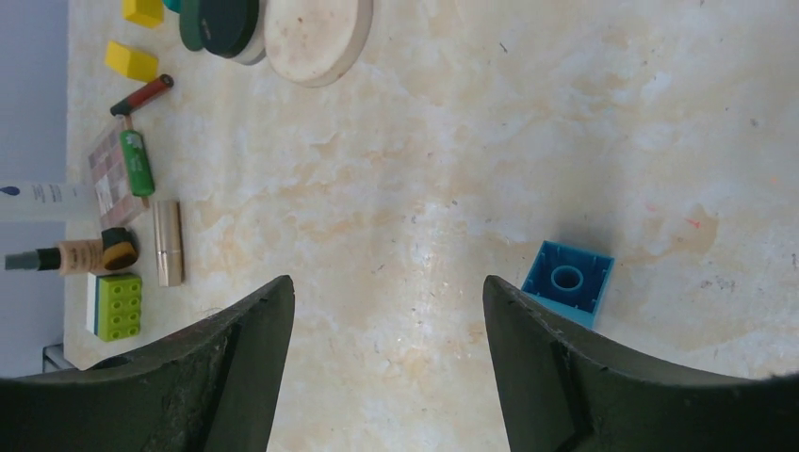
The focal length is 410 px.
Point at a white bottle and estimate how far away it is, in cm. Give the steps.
Location: (34, 201)
Edges: (49, 184), (49, 220)
Apparent size = 220 - 184 = 36 px
Physical size ≈ 4.0 cm
Depth = focal length * physical size / apparent size = 410 * 4.0 / 36 = 45.6 cm
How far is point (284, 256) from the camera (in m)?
0.307
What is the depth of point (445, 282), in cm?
23.4
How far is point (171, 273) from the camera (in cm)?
37.9
